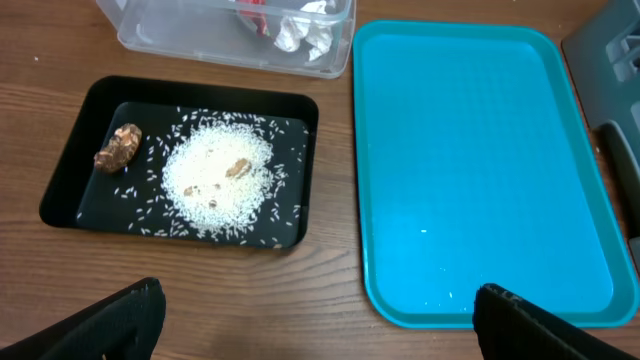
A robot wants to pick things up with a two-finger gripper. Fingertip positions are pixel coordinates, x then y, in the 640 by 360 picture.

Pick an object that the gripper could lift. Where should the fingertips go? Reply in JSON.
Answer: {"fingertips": [[120, 120], [142, 172]]}

